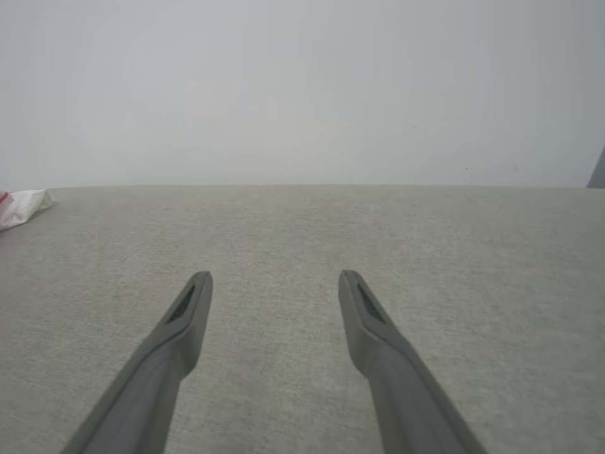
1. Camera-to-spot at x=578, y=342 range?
17.0 cm
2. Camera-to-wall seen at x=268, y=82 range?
44.5 cm
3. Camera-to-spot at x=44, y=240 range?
29.6 cm
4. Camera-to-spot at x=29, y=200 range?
32.9 cm
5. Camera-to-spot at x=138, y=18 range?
40.9 cm
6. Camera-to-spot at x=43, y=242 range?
29.4 cm
